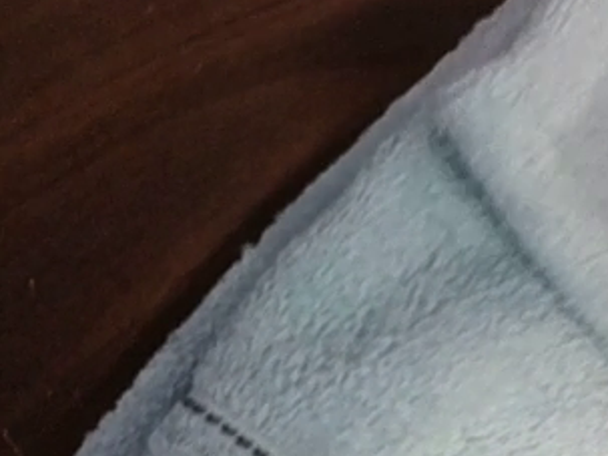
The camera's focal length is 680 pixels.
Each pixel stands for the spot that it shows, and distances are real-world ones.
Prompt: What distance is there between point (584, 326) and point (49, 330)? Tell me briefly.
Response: Around 4.9 inches, point to point.

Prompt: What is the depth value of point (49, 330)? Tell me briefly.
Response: 5.7 inches from the camera.

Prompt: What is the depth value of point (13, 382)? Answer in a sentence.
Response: It's roughly 5.6 inches from the lens.

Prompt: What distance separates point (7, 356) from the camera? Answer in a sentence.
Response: It's about 5.6 inches away.

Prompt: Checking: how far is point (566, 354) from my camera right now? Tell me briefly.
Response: About 5.8 inches from the camera.

